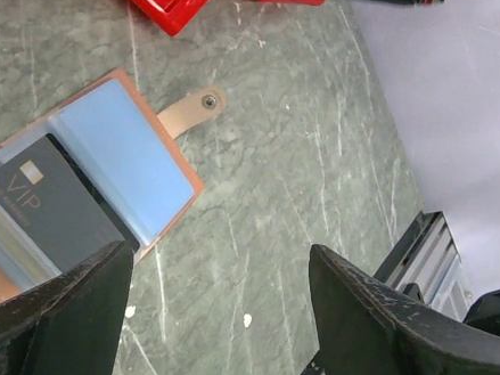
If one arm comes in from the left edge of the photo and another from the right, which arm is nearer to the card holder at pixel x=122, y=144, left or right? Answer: left
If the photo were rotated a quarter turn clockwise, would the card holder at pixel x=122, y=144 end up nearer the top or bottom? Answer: top
